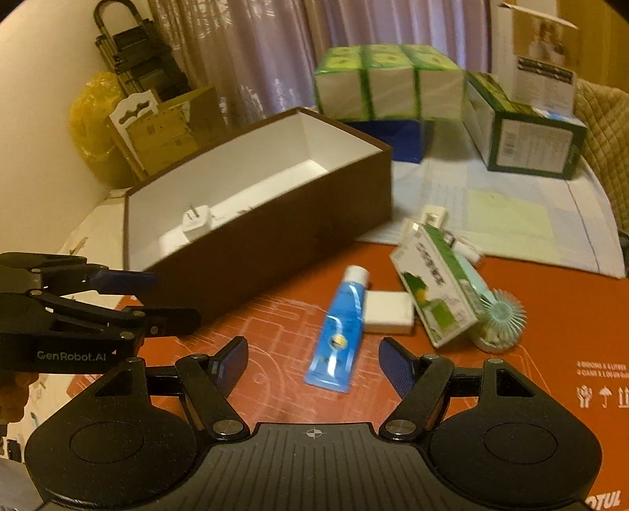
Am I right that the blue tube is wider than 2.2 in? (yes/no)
No.
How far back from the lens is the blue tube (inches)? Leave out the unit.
11.8
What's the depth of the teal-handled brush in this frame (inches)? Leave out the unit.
9.6
